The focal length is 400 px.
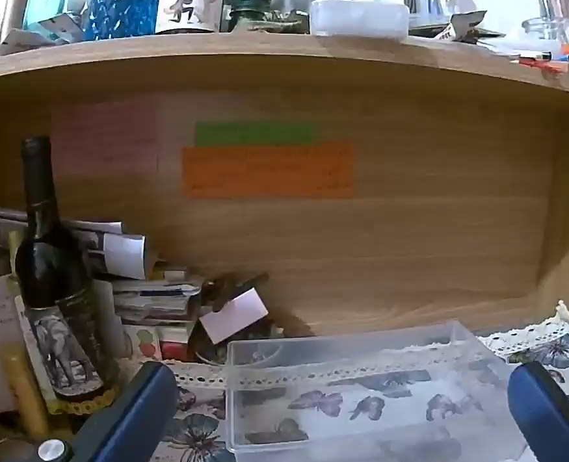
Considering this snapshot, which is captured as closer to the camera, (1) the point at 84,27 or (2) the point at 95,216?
(1) the point at 84,27

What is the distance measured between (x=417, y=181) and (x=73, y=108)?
45.0cm

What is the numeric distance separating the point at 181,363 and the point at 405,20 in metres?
0.373

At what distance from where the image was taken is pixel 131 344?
38.8 cm

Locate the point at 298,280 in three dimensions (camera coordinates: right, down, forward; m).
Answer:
(0.018, 0.063, 0.513)

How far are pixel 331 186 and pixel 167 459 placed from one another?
358 mm

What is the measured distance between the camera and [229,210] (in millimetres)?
484

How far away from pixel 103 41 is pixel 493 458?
455mm

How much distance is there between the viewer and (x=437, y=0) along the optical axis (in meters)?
0.408

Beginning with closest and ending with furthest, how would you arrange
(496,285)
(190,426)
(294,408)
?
1. (190,426)
2. (294,408)
3. (496,285)

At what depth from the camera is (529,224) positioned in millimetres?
526

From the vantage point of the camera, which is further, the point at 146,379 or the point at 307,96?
the point at 307,96

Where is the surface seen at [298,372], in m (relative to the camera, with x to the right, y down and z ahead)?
(0.013, 0.159, 0.431)

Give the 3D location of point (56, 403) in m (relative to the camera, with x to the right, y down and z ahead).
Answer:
(-0.248, 0.174, 0.344)

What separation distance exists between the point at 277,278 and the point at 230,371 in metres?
0.183

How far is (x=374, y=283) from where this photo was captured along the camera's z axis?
20.66 inches

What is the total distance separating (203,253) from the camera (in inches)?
19.41

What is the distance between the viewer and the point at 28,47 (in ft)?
0.820

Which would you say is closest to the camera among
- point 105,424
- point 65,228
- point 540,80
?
point 105,424

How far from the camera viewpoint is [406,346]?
1.420 ft

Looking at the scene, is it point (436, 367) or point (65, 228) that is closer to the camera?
point (65, 228)

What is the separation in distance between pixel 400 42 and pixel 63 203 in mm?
429

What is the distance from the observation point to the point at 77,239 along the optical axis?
323mm
